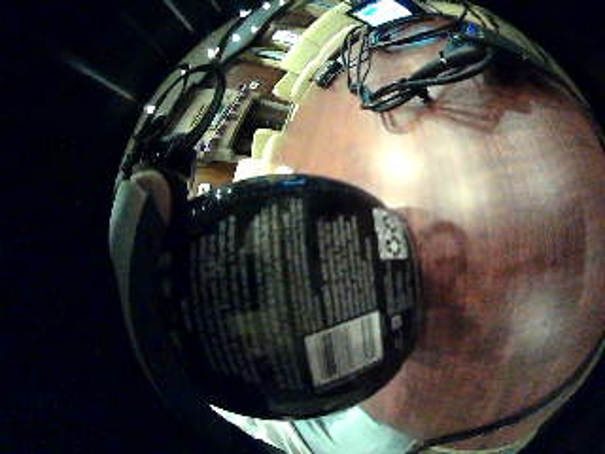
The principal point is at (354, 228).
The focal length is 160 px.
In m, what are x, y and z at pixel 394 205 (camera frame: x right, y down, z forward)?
(0.026, -0.016, 0.099)

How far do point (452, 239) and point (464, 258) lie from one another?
0.011 m

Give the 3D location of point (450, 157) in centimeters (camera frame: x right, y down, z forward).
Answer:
(5.6, -4.2, 7.3)

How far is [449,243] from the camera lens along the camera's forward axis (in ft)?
0.225

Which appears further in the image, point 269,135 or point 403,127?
point 269,135

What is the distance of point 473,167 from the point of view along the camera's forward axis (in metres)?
0.062

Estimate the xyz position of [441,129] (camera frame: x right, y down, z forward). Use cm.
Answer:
(5.8, -6.6, 7.9)

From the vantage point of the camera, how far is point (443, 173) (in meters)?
0.077

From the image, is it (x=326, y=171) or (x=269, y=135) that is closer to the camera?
(x=326, y=171)

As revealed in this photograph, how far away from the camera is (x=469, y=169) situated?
64mm

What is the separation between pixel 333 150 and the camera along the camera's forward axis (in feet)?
0.622

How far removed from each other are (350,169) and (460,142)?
4.05 inches

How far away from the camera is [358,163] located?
0.457 feet

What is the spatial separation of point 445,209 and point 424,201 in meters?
0.014

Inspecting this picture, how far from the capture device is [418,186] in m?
0.088

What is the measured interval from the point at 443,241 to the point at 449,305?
3.3cm

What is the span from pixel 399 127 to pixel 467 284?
123 mm

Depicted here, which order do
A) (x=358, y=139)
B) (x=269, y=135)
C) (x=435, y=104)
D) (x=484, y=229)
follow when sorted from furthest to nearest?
(x=269, y=135) → (x=358, y=139) → (x=435, y=104) → (x=484, y=229)

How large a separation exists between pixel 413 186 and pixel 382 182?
0.027 meters

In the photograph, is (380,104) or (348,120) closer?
(380,104)

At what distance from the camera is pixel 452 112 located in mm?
71

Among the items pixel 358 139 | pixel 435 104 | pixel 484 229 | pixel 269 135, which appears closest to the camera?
pixel 484 229

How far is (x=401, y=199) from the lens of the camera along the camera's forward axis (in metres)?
0.095
